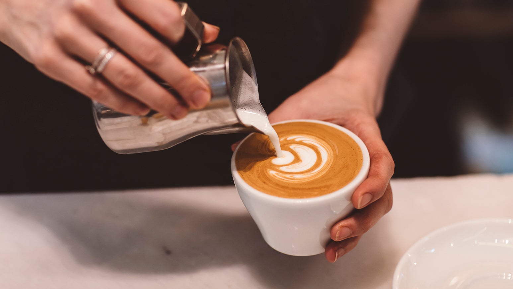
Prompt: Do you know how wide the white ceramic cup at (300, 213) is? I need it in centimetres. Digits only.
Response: 9.3

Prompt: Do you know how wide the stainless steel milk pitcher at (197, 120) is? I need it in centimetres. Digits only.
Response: 8.9

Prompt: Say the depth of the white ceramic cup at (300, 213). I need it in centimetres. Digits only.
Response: 41.4

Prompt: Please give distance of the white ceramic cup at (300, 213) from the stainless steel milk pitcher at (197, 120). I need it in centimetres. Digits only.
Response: 9.1

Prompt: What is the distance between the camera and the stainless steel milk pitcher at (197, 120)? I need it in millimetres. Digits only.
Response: 410

